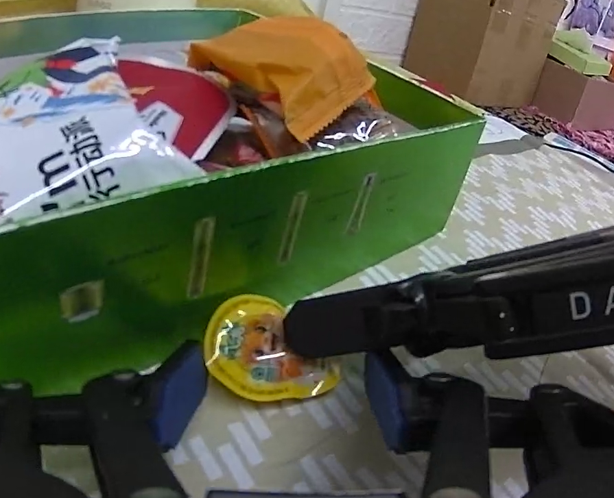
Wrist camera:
viewer distance to the spot at (123, 198):
11.6 cm
lens-to-spot at (17, 244) distance:
10.1 cm
measured depth of the spot at (87, 488):
12.1 cm
depth order the spot at (483, 140) vs the spot at (57, 116) - farther:
the spot at (483, 140)
nearest to cam (the spot at (581, 351)|the spot at (483, 492)):
the spot at (483, 492)
